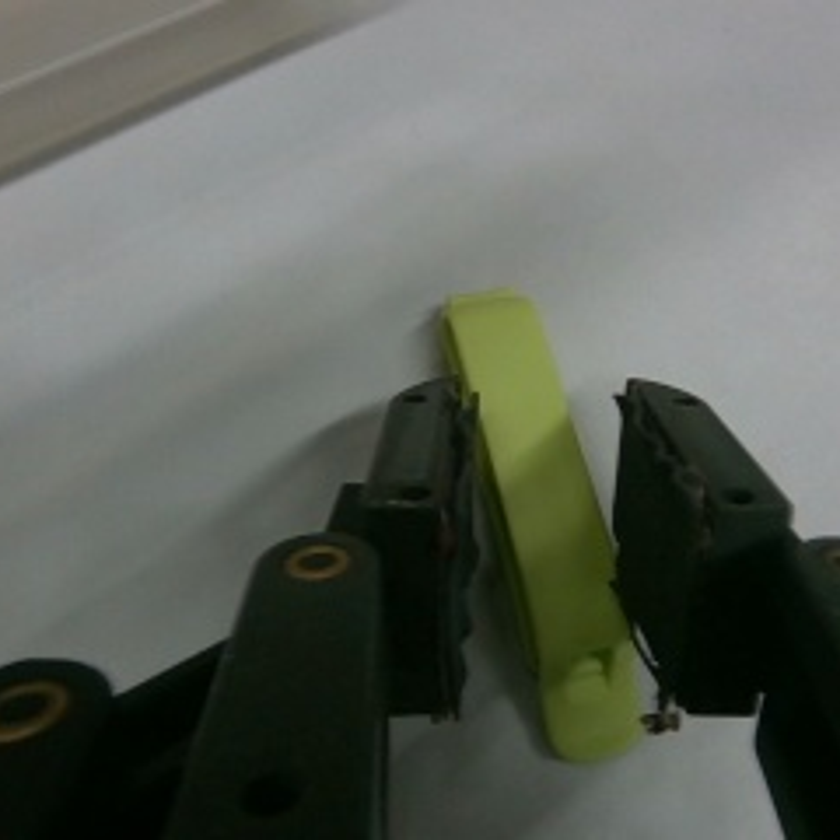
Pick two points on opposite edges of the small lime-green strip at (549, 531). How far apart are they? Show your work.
Actual size ~ 6.6 cm
Endpoints: (488, 292), (608, 756)
Size in pixels = sqrt((608 - 488)**2 + (756 - 292)**2) = 479 px
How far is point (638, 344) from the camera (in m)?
0.121
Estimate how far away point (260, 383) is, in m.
0.110
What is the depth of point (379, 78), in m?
0.130
